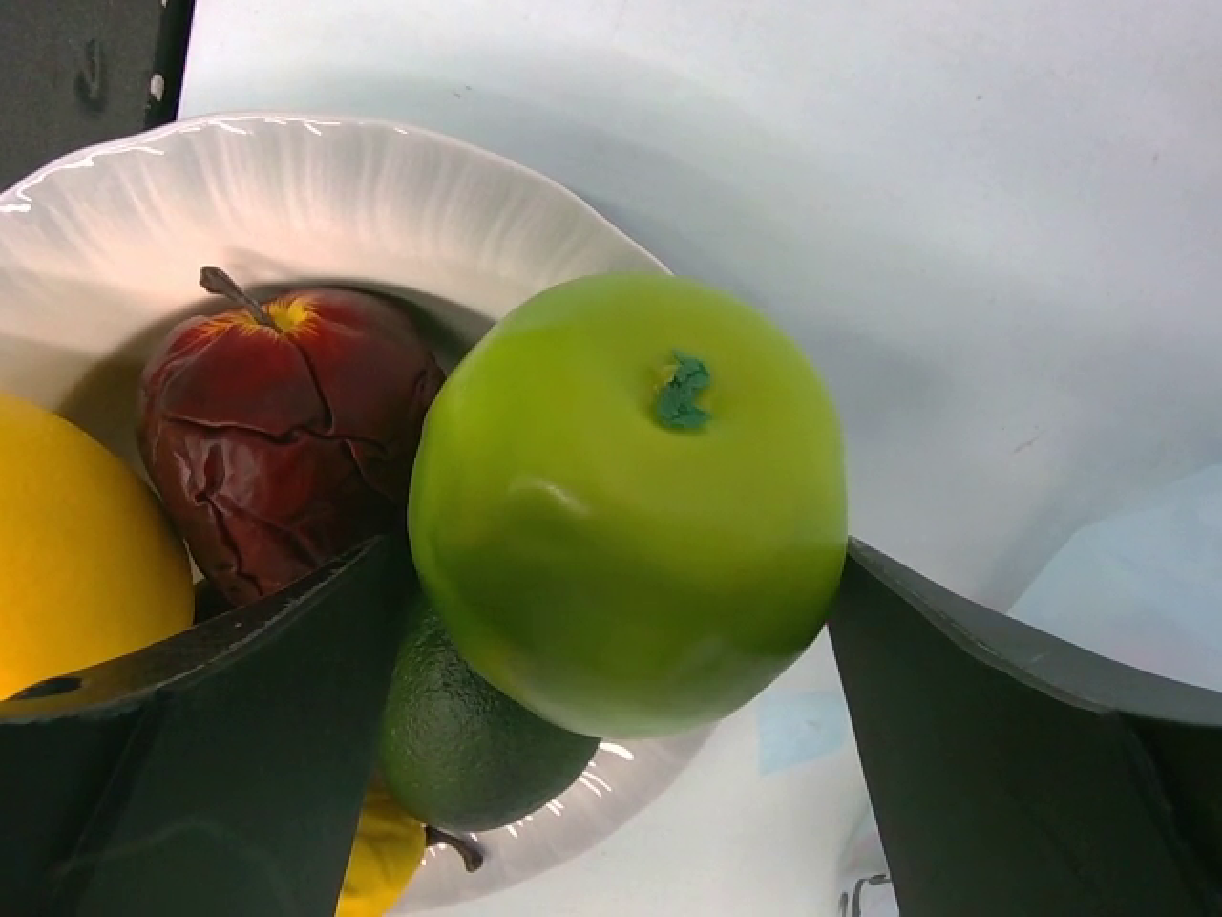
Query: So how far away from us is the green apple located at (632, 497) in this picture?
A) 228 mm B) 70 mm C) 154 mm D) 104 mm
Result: D
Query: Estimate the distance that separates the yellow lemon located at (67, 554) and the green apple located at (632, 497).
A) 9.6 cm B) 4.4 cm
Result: A
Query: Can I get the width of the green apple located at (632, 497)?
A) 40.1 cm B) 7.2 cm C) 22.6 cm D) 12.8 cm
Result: B
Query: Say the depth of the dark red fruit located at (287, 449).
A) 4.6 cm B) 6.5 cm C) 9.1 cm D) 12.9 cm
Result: D
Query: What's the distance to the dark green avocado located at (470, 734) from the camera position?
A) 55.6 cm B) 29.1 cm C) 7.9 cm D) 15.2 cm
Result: D
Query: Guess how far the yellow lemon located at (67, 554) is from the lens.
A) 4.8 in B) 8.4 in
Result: A
